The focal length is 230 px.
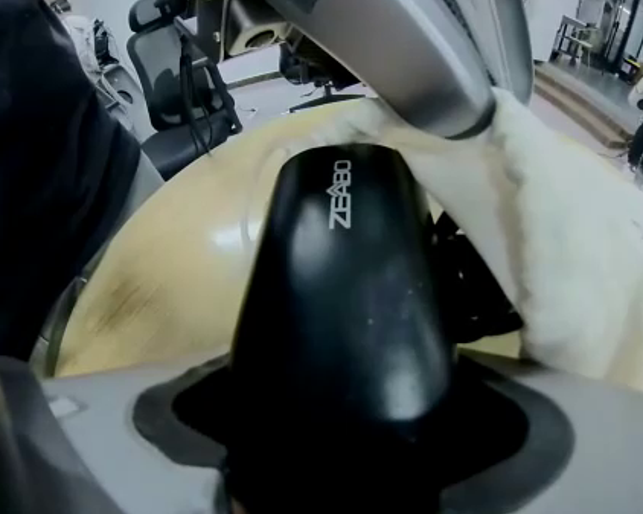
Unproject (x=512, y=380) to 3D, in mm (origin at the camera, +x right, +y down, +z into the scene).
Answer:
(72, 50, 67)

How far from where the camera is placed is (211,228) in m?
0.170

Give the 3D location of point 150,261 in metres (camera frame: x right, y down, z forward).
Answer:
(-0.139, 0.006, 0.166)

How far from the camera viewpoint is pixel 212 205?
0.180 metres

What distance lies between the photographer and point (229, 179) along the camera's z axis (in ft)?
0.621

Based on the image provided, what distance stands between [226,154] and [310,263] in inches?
6.83

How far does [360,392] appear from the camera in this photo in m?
0.078

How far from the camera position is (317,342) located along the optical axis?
0.284ft

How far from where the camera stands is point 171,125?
3.367 feet

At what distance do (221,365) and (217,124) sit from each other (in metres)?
1.015

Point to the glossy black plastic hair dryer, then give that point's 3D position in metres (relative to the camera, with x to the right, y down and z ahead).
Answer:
(342, 290), at (0.008, 0.014, 0.092)

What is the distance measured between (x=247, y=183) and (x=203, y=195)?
43 millimetres

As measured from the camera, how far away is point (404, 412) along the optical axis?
0.072 metres

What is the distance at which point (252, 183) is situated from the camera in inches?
7.17

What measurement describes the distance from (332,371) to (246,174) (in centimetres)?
17.0

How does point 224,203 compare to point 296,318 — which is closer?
point 296,318

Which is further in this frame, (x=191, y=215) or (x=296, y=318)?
(x=191, y=215)
